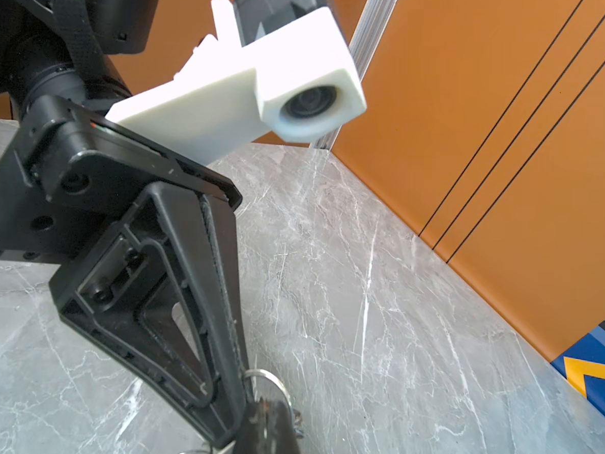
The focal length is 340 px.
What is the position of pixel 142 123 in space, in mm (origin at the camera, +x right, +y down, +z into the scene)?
(-61, -37, 124)

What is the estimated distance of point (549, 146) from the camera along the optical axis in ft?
1.827

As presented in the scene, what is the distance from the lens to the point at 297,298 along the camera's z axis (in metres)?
0.422

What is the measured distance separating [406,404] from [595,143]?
0.431 meters

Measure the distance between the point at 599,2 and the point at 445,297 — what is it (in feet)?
1.401

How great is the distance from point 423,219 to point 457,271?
0.111 m

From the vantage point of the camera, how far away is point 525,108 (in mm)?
578

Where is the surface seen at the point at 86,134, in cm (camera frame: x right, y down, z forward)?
(-6.6, -2.6, 9.7)

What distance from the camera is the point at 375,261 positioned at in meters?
0.553

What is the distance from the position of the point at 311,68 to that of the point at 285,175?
1.843ft

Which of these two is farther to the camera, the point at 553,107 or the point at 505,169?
the point at 505,169

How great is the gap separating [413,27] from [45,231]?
77.5 centimetres

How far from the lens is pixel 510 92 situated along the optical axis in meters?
0.592

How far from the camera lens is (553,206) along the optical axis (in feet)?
1.827

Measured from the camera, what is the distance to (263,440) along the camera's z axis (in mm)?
77

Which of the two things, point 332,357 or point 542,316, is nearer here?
point 332,357

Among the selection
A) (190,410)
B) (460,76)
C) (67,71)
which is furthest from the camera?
(460,76)

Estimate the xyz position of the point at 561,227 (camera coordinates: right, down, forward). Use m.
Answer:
(0.377, 0.000, 0.552)

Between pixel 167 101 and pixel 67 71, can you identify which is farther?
pixel 67 71

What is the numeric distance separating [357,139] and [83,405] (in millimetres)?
741

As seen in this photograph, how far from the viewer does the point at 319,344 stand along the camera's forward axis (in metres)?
0.382

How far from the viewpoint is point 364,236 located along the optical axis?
1.978 feet

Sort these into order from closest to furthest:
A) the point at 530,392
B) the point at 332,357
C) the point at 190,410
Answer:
1. the point at 190,410
2. the point at 332,357
3. the point at 530,392
